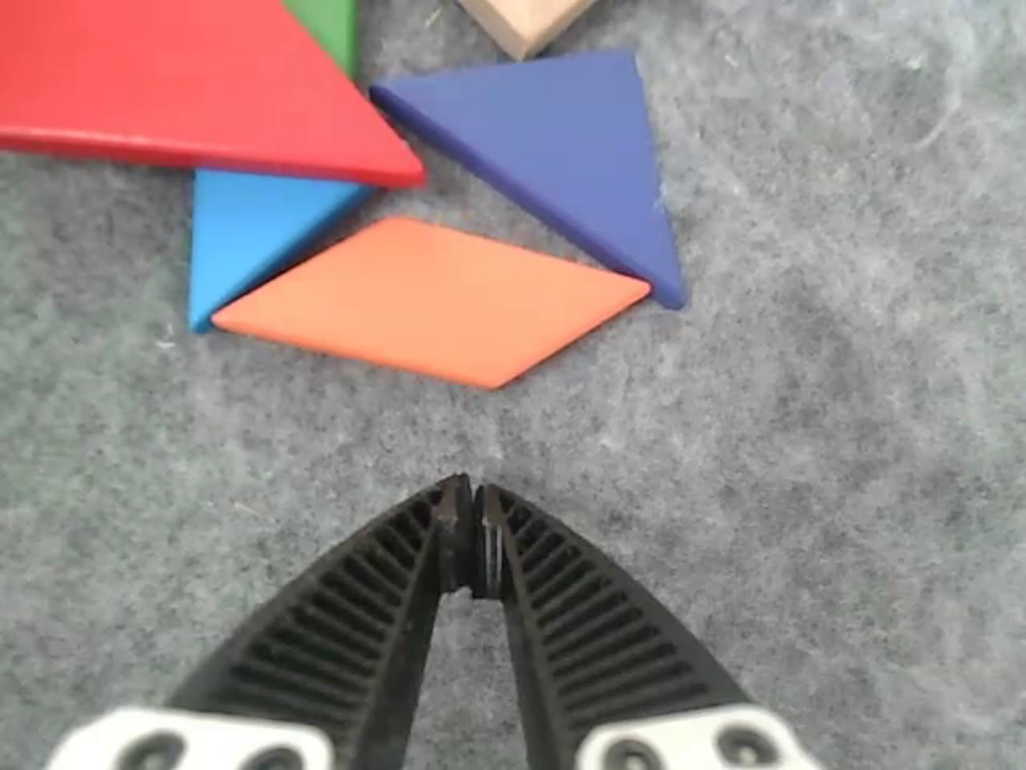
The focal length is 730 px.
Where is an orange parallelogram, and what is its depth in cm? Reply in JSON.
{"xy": [425, 303], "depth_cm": 12.8}
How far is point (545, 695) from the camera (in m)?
0.083
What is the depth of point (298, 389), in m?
0.132
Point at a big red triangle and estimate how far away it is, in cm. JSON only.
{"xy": [178, 89], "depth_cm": 11.7}
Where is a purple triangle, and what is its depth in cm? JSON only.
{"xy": [553, 145], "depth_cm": 13.4}
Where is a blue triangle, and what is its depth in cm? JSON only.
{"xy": [249, 225], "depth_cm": 12.4}
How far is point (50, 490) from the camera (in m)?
0.124
